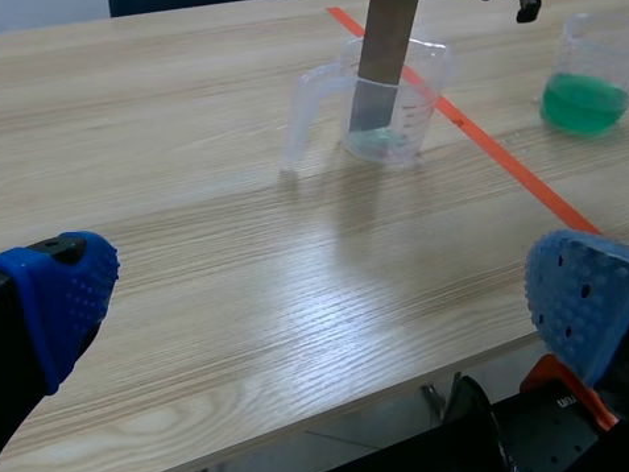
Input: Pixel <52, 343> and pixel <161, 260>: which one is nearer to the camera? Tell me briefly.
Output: Measured from the camera, the closer of pixel <52, 343> and pixel <161, 260> is pixel <52, 343>.
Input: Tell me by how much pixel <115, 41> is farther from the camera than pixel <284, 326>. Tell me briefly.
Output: How much farther pixel <115, 41> is than pixel <284, 326> from the camera: 27.2 cm.
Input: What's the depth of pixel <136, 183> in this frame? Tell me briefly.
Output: The z-distance from the camera to pixel <136, 183> is 43.2 cm.
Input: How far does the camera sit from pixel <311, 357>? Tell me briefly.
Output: The camera sees pixel <311, 357> at a depth of 32.6 cm.
